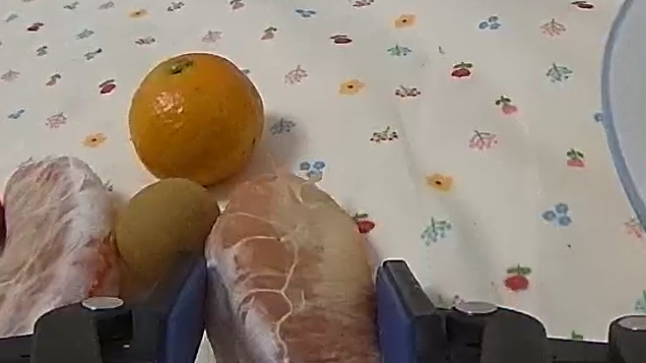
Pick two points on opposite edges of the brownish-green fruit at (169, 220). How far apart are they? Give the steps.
Physical span ≈ 2.8 cm
Edge pixels: (121, 256), (209, 192)
Span in pixels = √((209 - 121)² + (256 - 192)²) = 109 px
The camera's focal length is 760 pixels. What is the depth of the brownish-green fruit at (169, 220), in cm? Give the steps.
Distance = focal length × physical span / span in pixels = 760 × 2.8 / 109 = 19.5 cm
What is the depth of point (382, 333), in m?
0.12
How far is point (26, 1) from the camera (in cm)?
37.0
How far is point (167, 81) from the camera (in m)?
0.21
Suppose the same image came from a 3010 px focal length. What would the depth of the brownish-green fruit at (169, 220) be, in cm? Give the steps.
Distance = focal length × physical span / span in pixels = 3010 × 2.8 / 109 = 77.3 cm
